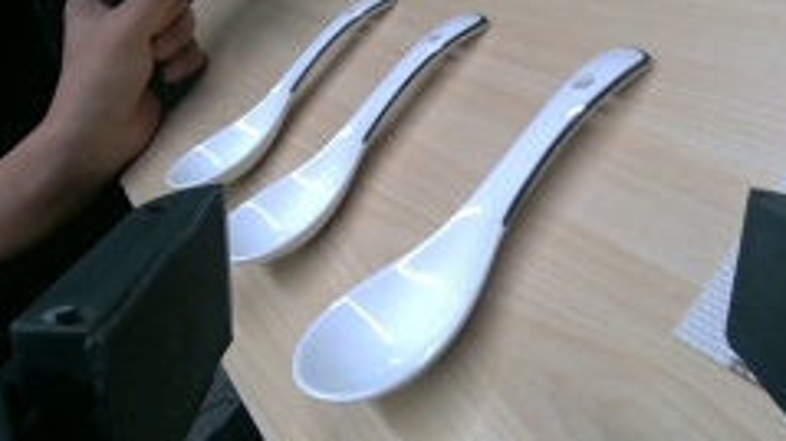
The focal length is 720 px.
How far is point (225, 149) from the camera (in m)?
0.321
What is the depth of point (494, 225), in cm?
19.4
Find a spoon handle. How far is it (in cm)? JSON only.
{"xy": [623, 64], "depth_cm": 20.7}
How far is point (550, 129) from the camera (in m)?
0.202
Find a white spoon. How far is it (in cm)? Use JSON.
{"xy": [379, 334], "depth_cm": 19.3}
